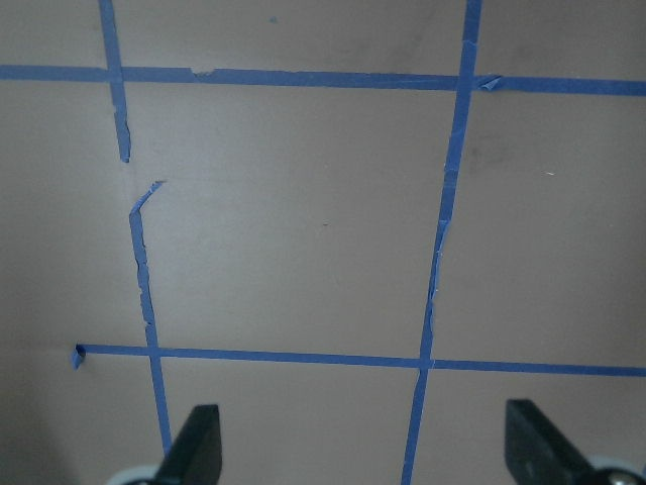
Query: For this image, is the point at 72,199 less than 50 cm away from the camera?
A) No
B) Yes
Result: B
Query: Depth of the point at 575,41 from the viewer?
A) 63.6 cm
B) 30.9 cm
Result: B
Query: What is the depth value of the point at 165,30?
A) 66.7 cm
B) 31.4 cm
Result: B
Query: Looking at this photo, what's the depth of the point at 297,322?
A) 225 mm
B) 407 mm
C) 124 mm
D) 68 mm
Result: B
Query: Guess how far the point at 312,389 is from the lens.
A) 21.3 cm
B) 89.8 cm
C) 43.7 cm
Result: C
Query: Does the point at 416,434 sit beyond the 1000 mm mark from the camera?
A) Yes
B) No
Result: B
